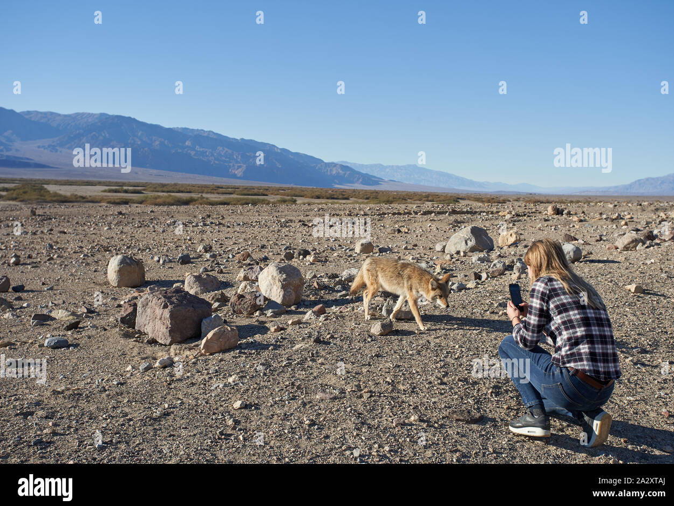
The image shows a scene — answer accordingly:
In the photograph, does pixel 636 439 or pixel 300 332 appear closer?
pixel 636 439

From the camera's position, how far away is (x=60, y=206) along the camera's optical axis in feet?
98.1

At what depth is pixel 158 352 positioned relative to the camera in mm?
6296

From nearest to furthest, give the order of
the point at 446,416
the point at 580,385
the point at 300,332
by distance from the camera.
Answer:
1. the point at 580,385
2. the point at 446,416
3. the point at 300,332

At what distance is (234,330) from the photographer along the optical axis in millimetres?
6134

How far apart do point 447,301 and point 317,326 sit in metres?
1.96

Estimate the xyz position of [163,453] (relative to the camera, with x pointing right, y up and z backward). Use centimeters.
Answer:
(-139, -161, -368)

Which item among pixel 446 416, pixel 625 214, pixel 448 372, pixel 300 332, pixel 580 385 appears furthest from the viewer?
pixel 625 214

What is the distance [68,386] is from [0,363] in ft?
5.02

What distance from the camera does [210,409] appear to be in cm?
445

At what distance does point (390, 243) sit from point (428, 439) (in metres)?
11.5

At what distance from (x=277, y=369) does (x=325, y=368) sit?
549 mm

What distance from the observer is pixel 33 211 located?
24325 mm

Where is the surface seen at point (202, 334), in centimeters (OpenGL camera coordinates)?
(-196, -118, -666)

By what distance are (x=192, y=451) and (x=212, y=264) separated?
335 inches

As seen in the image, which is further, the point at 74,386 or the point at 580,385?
the point at 74,386

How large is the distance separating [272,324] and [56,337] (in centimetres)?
317

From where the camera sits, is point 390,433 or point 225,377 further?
point 225,377

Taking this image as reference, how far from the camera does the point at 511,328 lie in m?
6.32

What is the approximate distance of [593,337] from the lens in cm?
352

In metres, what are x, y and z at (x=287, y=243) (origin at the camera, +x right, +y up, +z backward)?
(-1.60, 0.30, -14.93)

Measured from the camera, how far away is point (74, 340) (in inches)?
270

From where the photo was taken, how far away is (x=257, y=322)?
24.2ft
